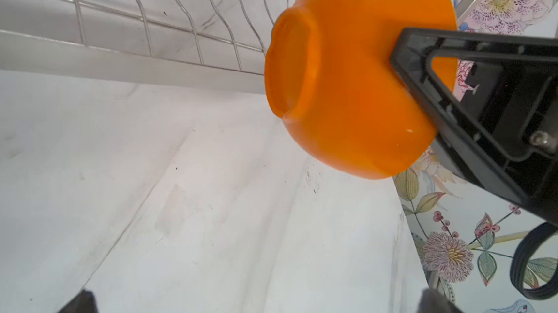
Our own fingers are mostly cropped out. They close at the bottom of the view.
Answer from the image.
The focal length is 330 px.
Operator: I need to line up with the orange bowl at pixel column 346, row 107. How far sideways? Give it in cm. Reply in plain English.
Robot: The arm's lateral step to align the jaws with the orange bowl at pixel column 346, row 107 is 4.1 centimeters right.
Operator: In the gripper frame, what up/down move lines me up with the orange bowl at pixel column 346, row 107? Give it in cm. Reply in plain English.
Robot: For the arm to point straight at the orange bowl at pixel column 346, row 107, its up/down shift in the gripper's own frame is 2.8 centimeters up.
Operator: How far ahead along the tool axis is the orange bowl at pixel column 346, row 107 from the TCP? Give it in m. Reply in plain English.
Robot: The approach depth from the fingertips to the orange bowl at pixel column 346, row 107 is about 0.073 meters.
